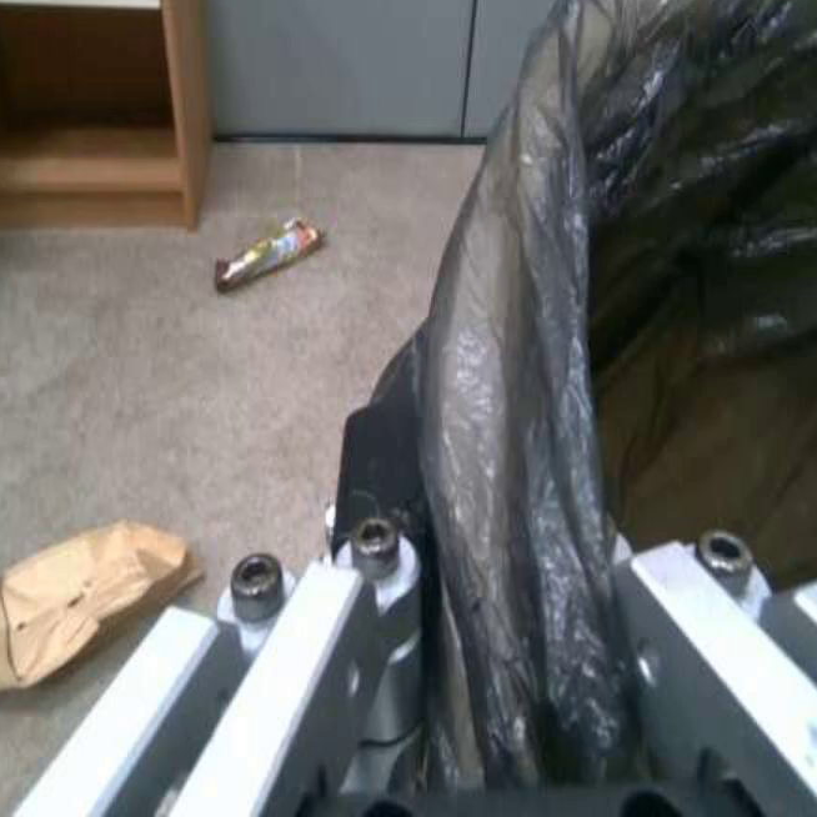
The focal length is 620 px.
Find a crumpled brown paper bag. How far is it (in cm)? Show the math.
Position in the image: (54, 606)
Endpoints: (23, 559), (85, 652)
Apparent span = sqrt((85 - 23)^2 + (652 - 559)^2) = 112 px
Physical span ≈ 9.0 cm
Depth = focal length * physical span / apparent span = 620 * 9.0 / 112 = 49.8 cm
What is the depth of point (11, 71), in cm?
109.3
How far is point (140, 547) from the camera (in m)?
0.560
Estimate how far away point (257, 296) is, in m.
0.910
